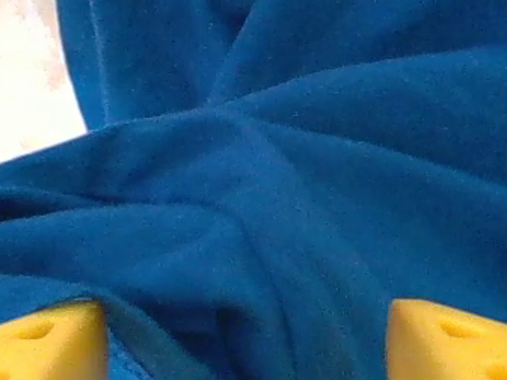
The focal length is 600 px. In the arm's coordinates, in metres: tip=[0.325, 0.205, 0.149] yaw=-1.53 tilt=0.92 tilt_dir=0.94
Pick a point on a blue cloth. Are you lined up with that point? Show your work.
Blue cloth: at (355, 35)
Where the gripper would land if it went straight down: (458, 264)
Error right in the image ≈ -0.038 m
Error up in the image ≈ 0.063 m
Image right, in the arm's axes = (cos(yaw), sin(yaw)) = (cos(-1.53), sin(-1.53)) = (0.041, -0.999)
Image up, in the arm's axes = (-sin(yaw), cos(yaw)) = (0.999, 0.041)
Move = error right · image right + error up · image up = -0.038 · (0.041, -0.999) + 0.063 · (0.999, 0.041) = (0.061, 0.041) m
Target = tip + move = (0.325, 0.205) + (0.061, 0.041) = (0.386, 0.246) m
Distance to move = √(0.061² + 0.041²) = 0.073 m
Lined up (within 0.02 m)? 0.073 ≥ 0.02, so no
